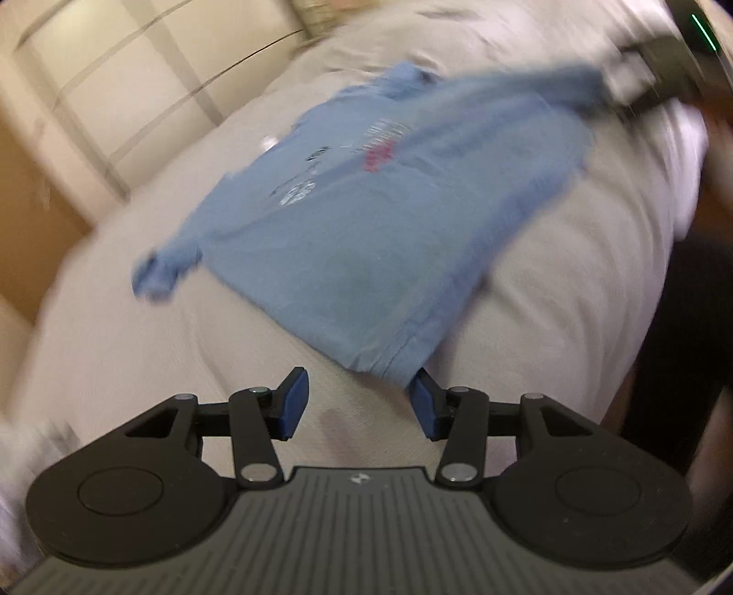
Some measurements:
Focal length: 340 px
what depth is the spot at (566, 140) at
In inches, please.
Looks like 9.4 inches.
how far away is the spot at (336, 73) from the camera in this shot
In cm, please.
Roughly 80.0 centimetres.
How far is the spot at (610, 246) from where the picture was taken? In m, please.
Somewhere near 0.179 metres.
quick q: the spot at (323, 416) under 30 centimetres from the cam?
Yes
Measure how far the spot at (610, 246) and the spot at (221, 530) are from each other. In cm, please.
~23.9 centimetres
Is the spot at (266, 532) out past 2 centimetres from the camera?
Yes
